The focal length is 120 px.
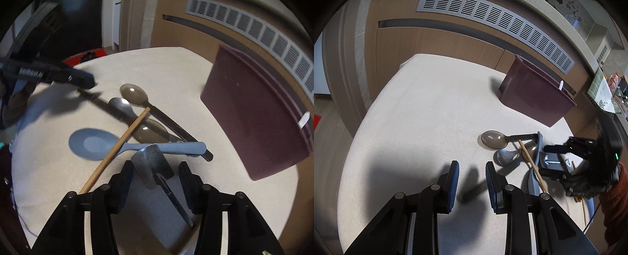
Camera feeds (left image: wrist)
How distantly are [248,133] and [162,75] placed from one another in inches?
7.50

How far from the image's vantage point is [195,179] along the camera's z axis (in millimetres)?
88

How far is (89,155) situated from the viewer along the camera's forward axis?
0.12 m

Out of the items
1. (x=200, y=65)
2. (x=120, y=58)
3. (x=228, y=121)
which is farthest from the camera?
(x=200, y=65)

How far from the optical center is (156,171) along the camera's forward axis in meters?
0.12

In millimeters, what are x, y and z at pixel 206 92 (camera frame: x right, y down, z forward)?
(85, -69, 185)

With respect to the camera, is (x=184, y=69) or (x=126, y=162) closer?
(x=126, y=162)

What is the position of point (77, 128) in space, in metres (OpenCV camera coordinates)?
(-0.107, -0.006, 0.138)

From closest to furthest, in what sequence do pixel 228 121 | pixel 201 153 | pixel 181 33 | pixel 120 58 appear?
1. pixel 201 153
2. pixel 228 121
3. pixel 120 58
4. pixel 181 33

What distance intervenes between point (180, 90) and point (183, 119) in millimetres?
70

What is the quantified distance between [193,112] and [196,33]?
0.33m

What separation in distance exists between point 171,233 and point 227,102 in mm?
180

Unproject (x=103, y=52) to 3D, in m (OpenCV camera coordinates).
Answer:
(-0.744, -1.128, 1.305)

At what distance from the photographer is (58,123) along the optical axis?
13.7 cm

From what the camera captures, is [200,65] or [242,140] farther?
[200,65]

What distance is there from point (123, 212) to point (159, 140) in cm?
9.2

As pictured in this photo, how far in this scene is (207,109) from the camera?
19.1cm

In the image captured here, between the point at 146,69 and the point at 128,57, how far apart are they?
7.9 cm

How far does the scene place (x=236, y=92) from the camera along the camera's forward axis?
128mm

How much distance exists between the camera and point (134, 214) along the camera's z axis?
0.10 meters

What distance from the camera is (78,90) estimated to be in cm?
17.8

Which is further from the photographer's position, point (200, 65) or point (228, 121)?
point (200, 65)

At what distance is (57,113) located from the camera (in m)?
0.15
